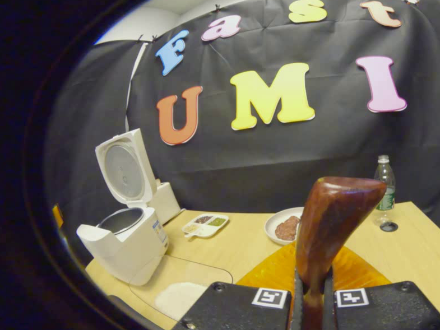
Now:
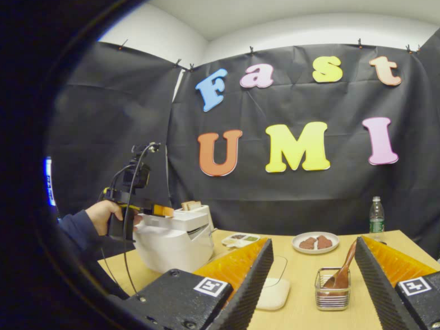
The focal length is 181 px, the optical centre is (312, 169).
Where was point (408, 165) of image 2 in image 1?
[417, 117]
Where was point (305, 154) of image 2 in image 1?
[280, 103]
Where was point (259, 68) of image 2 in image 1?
[224, 20]
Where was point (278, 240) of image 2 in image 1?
[250, 223]
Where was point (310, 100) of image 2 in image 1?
[286, 41]
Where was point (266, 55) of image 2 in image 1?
[234, 8]
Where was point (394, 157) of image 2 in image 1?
[401, 103]
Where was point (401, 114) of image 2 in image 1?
[405, 57]
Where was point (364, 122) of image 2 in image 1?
[358, 61]
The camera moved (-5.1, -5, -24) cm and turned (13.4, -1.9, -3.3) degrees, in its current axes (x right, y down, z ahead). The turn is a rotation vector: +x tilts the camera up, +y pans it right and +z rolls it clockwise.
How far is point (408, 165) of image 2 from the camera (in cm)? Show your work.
Same point in image 1: (417, 117)
Lens distortion: too large to triangulate
Depth by eye ≈ 92.5 cm
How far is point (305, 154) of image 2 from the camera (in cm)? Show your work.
Same point in image 1: (280, 103)
Lens distortion: too large to triangulate
Depth by eye ≈ 99.1 cm
